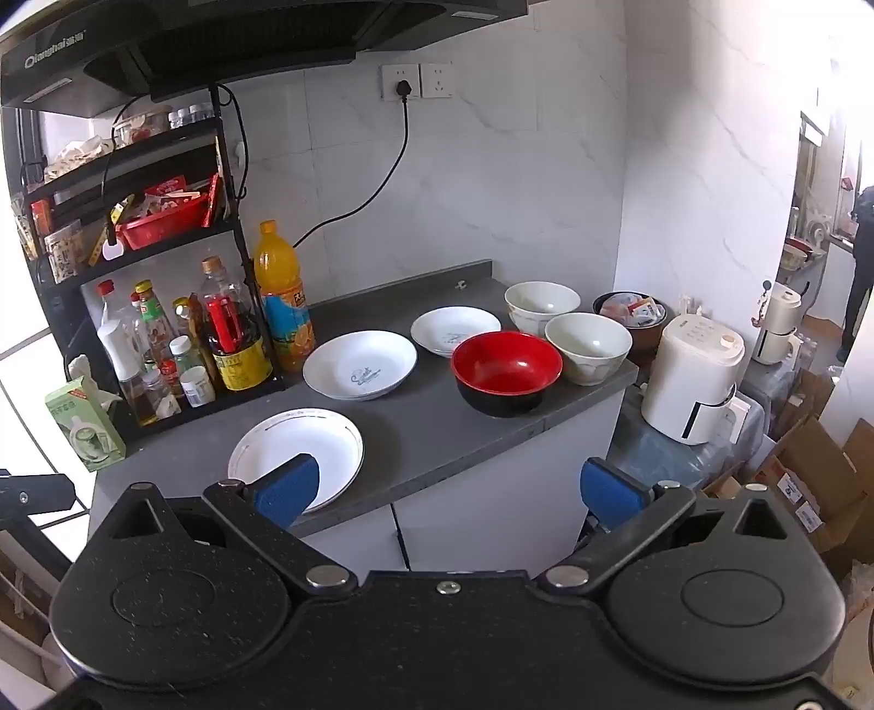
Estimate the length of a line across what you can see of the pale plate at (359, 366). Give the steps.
Physical size: about 20.6 cm
Edges: (303, 365), (414, 365)
Size in pixels = 414 - 303 = 111 px
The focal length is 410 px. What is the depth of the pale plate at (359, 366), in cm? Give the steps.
Distance = focal length * physical size / size in pixels = 410 * 20.6 / 111 = 76.1 cm
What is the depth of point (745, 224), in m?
0.86
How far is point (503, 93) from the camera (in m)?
0.85
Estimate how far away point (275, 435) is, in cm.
58.6
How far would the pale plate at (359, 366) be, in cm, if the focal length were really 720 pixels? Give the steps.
Distance = focal length * physical size / size in pixels = 720 * 20.6 / 111 = 133.6 cm
